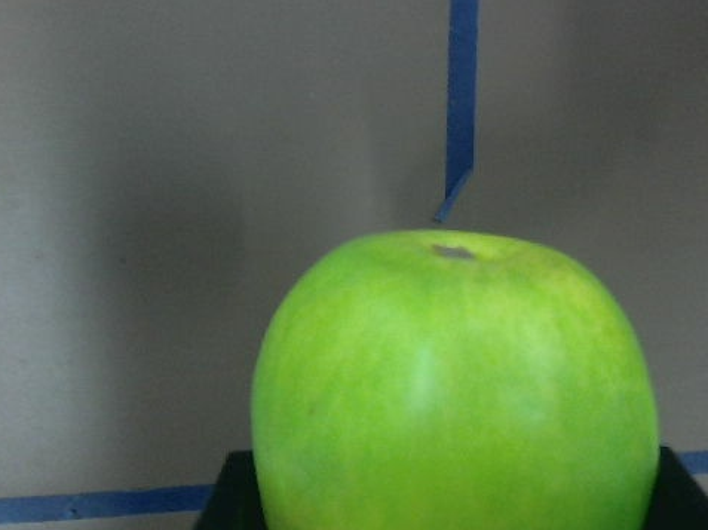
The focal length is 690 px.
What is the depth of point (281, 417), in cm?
14.4
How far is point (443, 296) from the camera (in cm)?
14.9
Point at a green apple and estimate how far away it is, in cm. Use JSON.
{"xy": [454, 419], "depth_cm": 13.3}
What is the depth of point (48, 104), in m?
0.216
